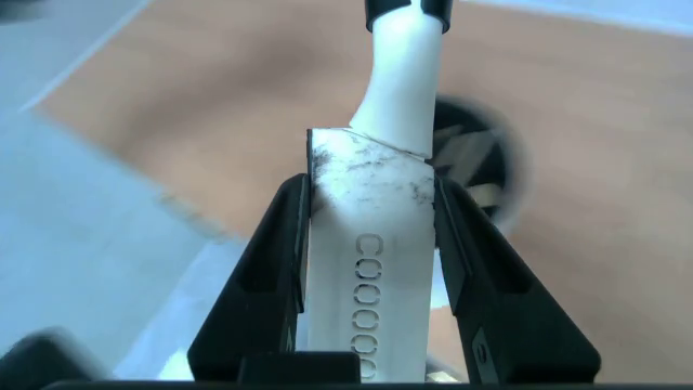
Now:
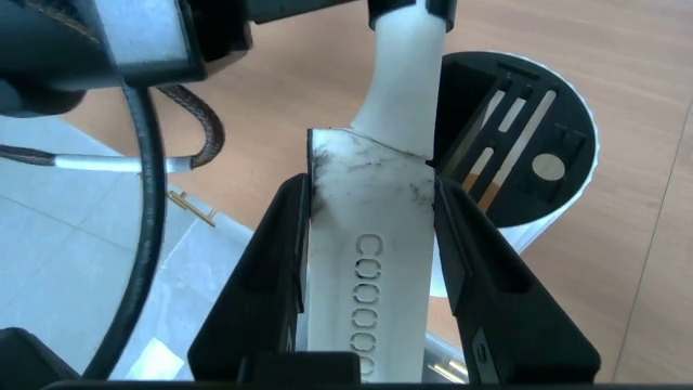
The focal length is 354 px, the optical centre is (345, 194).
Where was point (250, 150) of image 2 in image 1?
[260, 170]
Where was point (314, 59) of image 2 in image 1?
[320, 86]
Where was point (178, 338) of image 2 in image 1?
hidden
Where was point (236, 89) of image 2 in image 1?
[250, 115]
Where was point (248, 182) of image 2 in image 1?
[257, 200]
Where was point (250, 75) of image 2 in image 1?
[263, 102]
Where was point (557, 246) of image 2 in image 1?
hidden
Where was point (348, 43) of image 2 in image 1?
[351, 71]
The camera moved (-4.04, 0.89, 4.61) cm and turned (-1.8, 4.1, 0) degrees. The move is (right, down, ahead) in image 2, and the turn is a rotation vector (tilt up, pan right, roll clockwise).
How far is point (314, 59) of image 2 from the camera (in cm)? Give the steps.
Same point in image 1: (320, 86)
Lens distortion: small
With the camera's turn undone = (320, 86) rotated by (1.8, -4.1, 0) degrees = (294, 73)
Disparity in x = 294 - 314 = -20 px
Pixels from centre = 294 - 345 = -51 px
Depth = (focal length * move right - pixels from centre * move ahead) / disparity = (354 * (-4.04) - (-51) * 4.61) / (-20) = (-1430.16 - (-235.11)) / (-20) = -1195.05 / (-20) = 59.8 cm
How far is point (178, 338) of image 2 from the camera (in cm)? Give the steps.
Same point in image 1: hidden, so can't triangulate
Estimated depth: about 124.1 cm
